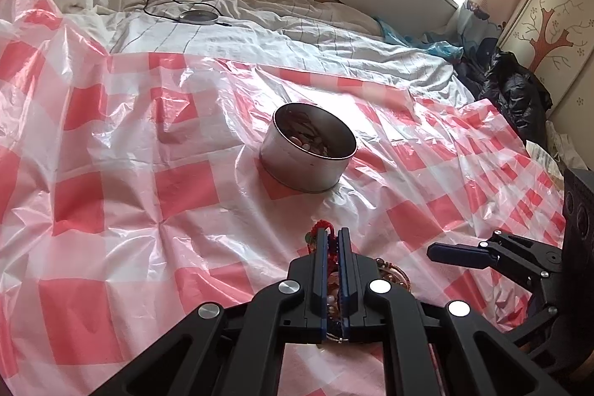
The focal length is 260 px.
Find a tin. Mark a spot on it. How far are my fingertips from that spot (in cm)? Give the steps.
Where the fingertips would meet: pixel (327, 238), depth ≈ 13.1 cm
Tin: pixel (307, 154), depth ≈ 23.7 cm
Ahead = object depth - fingertip depth = 23.7 - 13.1 = 10.6 cm
Right of the fingertips ≈ -1.8 cm
Down from the fingertips ≈ -5.0 cm
Total distance = √(ahead² + right² + down²) = √(10.6² + (-1.8)² + (-5.0)²) = 11.9 cm
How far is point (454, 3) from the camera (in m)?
1.14
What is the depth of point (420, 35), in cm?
128.4
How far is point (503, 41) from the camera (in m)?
1.43
